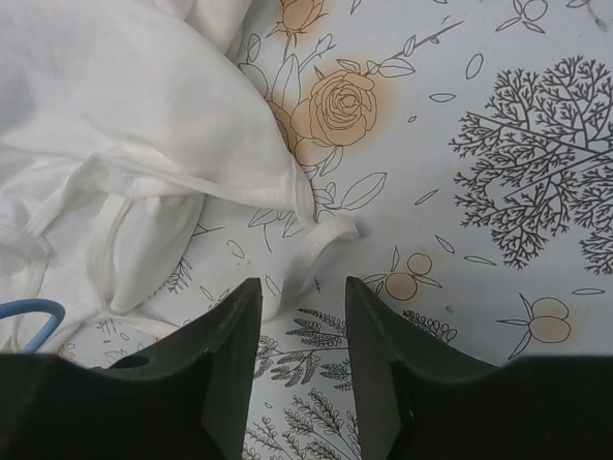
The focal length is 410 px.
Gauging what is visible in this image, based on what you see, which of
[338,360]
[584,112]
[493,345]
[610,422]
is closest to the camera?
[610,422]

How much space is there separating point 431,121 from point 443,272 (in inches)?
1.97

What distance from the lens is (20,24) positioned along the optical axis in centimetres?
16.6

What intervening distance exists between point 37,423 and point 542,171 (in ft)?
0.42

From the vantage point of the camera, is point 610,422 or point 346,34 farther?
point 346,34

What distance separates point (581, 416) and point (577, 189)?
105 mm

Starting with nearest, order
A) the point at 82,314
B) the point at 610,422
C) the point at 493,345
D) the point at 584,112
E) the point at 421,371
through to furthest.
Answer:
the point at 610,422 < the point at 421,371 < the point at 584,112 < the point at 493,345 < the point at 82,314

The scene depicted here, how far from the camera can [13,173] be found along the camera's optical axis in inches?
8.70

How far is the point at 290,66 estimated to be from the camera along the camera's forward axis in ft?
0.50

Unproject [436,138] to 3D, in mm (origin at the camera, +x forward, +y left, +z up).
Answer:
(131, -42, 30)

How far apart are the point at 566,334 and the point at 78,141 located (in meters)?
0.21

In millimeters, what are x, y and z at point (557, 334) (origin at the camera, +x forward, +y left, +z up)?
(124, -78, -32)

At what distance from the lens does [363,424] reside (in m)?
0.10

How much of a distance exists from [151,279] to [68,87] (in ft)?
0.31

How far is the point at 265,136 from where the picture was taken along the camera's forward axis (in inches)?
5.65

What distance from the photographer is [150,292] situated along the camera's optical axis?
0.677 ft

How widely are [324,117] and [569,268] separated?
9.3 centimetres

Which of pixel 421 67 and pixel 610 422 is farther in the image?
pixel 421 67

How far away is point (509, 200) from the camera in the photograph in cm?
12.4

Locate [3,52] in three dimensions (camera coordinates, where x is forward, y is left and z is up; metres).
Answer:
(0.178, 0.134, 0.078)

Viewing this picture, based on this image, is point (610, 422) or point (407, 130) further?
point (407, 130)

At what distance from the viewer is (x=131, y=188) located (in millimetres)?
167

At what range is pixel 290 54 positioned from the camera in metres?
0.15
